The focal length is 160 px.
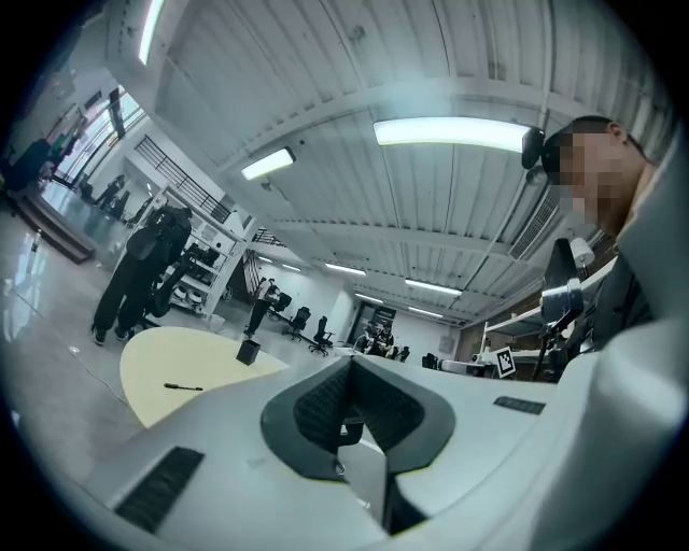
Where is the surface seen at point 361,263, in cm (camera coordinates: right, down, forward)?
(38.7, -25.2, 449.2)

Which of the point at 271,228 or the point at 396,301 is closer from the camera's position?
the point at 271,228

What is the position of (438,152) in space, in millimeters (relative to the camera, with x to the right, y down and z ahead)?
(880, -1157, 1232)

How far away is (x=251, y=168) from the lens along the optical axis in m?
1.848

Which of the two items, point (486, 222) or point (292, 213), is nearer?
point (486, 222)

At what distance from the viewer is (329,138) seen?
1517 millimetres

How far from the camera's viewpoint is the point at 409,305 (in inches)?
194.73

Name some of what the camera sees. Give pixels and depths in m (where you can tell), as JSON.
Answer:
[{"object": "marker", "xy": [177, 386]}, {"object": "pen holder", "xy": [249, 351], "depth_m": 0.784}]

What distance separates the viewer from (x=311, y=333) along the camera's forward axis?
5.070 meters

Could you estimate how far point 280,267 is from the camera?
612.3 cm

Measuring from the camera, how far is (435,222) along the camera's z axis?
2.106 meters

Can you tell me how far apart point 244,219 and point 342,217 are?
7791 mm

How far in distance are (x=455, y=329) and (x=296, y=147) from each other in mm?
6009

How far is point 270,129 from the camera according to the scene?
153.0 cm

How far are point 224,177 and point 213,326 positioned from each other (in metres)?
3.120

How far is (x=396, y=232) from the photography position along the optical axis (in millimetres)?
2544

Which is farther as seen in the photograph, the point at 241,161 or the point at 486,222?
the point at 241,161

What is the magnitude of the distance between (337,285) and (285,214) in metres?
2.753
